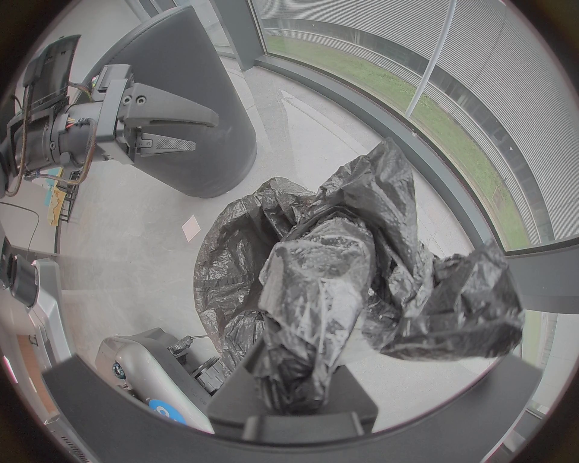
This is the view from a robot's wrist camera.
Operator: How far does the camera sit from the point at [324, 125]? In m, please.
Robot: Around 0.426m.
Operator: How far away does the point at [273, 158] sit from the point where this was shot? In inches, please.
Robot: I'd say 17.2in.
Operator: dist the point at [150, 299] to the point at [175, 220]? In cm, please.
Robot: 33.8cm
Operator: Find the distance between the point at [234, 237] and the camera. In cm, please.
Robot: Depth: 20.3cm.
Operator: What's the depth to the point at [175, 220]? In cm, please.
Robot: Close to 47.9cm.
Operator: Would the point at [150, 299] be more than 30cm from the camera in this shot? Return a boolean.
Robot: True
